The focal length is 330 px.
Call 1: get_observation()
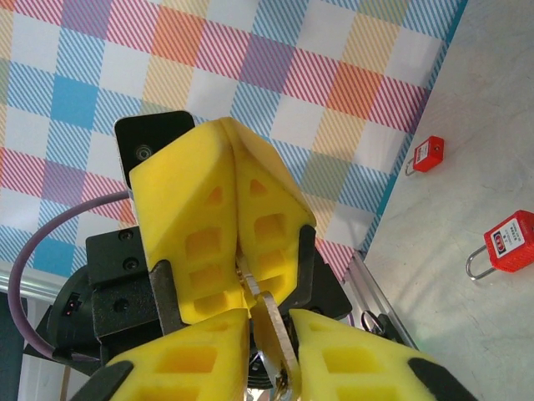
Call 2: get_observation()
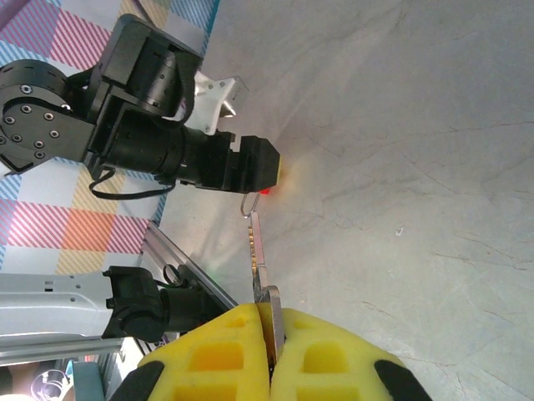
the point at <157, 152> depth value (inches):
11.5
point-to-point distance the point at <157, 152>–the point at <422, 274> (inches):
9.7
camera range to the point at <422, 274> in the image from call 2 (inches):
10.2
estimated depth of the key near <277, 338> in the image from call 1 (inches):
2.9
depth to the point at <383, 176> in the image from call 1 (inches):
26.4
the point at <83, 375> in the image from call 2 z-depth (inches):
30.8
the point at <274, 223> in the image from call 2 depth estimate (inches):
16.1
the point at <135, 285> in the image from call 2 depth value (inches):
16.4
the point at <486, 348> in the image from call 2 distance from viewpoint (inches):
8.6
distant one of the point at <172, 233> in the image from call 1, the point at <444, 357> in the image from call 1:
point at <444, 357> in the image from call 1
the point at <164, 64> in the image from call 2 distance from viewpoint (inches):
9.9
